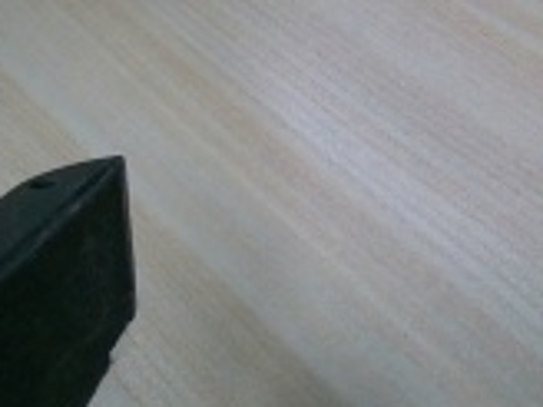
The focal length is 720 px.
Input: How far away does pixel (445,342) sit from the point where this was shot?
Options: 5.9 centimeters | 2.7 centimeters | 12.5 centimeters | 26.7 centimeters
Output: 12.5 centimeters
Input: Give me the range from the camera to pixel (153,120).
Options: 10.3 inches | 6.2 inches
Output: 6.2 inches
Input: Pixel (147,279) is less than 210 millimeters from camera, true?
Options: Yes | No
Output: Yes
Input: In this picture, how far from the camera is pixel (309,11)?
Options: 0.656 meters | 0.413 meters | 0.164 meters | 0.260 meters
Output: 0.164 meters
